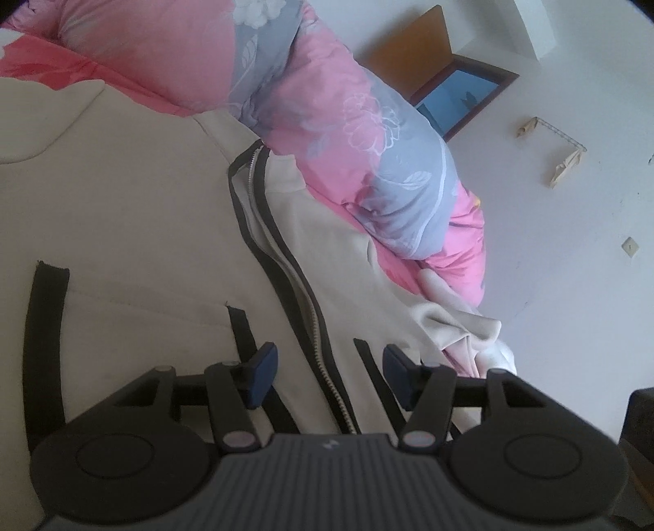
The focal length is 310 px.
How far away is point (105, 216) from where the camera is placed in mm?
130

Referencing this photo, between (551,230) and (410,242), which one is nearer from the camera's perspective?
(410,242)

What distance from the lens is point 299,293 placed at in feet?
0.744

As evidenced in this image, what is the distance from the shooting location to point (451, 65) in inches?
86.40

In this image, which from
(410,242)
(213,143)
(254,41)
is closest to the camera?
(213,143)

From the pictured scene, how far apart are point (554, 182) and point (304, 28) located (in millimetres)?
1630

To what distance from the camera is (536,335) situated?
1.211 meters

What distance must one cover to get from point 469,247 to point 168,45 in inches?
31.51

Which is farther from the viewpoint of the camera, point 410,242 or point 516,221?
point 516,221

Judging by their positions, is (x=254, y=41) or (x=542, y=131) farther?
(x=542, y=131)

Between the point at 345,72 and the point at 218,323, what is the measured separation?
0.450 metres

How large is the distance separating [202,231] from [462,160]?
203.6cm

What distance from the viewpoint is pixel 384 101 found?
47.1 centimetres

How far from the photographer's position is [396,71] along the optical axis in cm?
200.2

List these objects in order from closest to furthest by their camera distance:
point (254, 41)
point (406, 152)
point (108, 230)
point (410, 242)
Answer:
point (108, 230) → point (254, 41) → point (406, 152) → point (410, 242)

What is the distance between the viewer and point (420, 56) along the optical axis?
1957mm

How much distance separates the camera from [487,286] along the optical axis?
145.7cm

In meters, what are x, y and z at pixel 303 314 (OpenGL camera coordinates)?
(-0.017, -0.026, -0.216)

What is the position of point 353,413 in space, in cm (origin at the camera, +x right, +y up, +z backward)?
(1.6, -8.3, -17.3)

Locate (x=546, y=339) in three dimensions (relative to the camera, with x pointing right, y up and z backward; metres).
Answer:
(1.058, -0.294, -1.173)

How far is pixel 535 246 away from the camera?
1.330 metres

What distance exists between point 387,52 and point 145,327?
248.7cm

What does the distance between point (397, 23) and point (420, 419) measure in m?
2.917
